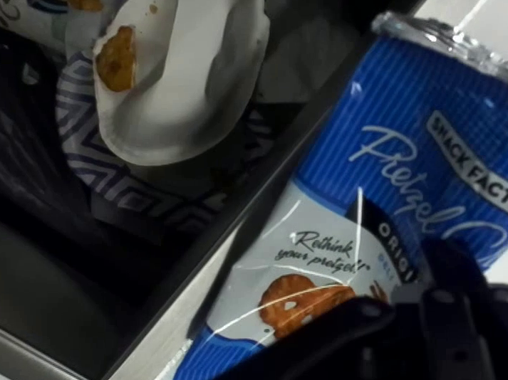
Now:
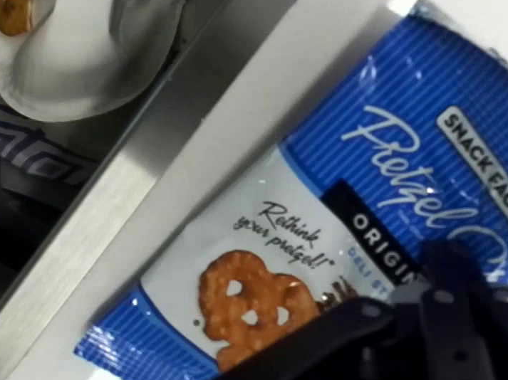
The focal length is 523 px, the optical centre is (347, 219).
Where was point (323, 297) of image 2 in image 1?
hidden
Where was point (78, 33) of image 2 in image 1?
[179, 94]
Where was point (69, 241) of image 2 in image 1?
[195, 288]
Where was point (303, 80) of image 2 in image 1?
hidden
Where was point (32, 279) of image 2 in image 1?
[163, 317]
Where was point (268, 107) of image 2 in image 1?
hidden
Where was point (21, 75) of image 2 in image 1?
[124, 126]
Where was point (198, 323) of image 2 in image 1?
hidden
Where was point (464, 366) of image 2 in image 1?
on the gripper
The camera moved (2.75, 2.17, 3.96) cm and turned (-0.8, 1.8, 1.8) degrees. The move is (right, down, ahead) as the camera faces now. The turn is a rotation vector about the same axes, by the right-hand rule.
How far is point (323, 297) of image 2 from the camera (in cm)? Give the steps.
In image 1: hidden, so can't triangulate
Depth: about 18.1 cm
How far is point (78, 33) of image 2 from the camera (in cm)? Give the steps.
In image 1: (179, 94)
Lens distortion: small
Without the rotation = (179, 94) rotated by (0.8, -1.8, -1.8) degrees = (156, 91)
Disparity in x = 156 - 78 = 78 px
Pixels from centre = 156 - 347 = -191 px
Depth = (focal length * move right - pixels from centre * move ahead) / disparity = (523 * 2.75 - (-191) * 3.96) / 78 = (1438.25 - (-756.36)) / 78 = 2194.61 / 78 = 28.1 cm
